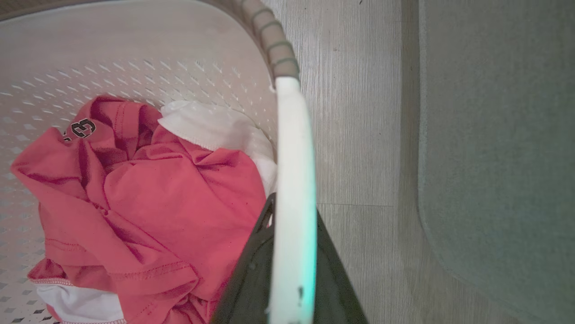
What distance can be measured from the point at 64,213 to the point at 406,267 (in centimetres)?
41.6

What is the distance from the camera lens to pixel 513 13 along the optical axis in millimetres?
120

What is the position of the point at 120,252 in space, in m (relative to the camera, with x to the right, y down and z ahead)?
(-0.115, 0.064, 0.149)

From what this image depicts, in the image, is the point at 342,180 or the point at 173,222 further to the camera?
the point at 342,180

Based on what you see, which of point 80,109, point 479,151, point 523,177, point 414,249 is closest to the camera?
point 523,177

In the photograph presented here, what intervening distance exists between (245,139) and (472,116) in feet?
0.563

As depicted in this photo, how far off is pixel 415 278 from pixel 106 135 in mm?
438

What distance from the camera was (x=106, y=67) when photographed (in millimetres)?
162

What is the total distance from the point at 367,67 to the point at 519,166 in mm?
312

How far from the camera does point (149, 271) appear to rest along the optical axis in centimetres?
15.0

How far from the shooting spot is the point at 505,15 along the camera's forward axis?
0.410 ft

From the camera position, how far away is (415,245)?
0.343 meters

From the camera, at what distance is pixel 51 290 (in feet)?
0.560

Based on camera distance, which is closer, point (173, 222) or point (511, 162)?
point (511, 162)

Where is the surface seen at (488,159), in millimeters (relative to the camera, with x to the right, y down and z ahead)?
(132, -1, 140)

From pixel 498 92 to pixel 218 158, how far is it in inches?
7.73

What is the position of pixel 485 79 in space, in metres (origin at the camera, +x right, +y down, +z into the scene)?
(0.130, -0.053, 0.140)

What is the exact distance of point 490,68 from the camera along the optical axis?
0.445 feet

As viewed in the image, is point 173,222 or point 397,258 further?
point 397,258

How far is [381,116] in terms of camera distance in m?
0.369

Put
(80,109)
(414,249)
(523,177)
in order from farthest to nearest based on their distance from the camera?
(414,249)
(80,109)
(523,177)

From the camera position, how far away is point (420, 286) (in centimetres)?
33.5

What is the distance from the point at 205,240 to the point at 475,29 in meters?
0.245
